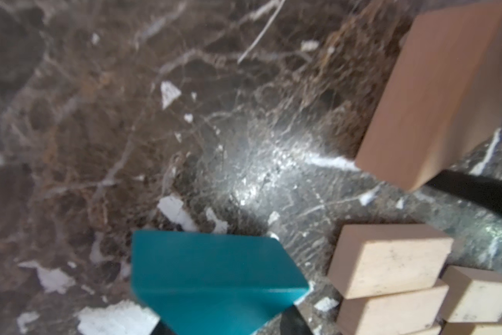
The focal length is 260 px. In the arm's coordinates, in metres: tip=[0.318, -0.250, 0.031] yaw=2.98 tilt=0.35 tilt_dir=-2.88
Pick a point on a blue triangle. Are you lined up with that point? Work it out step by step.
Blue triangle: at (214, 284)
Going straight down, the gripper lands at: (232, 318)
Offset right in the image ~ -0.009 m
Offset up in the image ~ 0.027 m
Image right, in the arm's axes = (cos(yaw), sin(yaw)) = (cos(2.98), sin(2.98)) = (-0.987, 0.161)
Image up, in the arm's axes = (-sin(yaw), cos(yaw)) = (-0.161, -0.987)
Move = offset right * image right + offset up * image up = -0.009 * (-0.987, 0.161) + 0.027 * (-0.161, -0.987) = (0.005, -0.028) m
Goal = tip + move = (0.318, -0.250) + (0.005, -0.028) = (0.323, -0.278) m
Distance to move = sqrt(0.005**2 + (-0.028)**2) = 0.028 m
Lined up (within 0.02 m)? 0.028 >= 0.02, so no
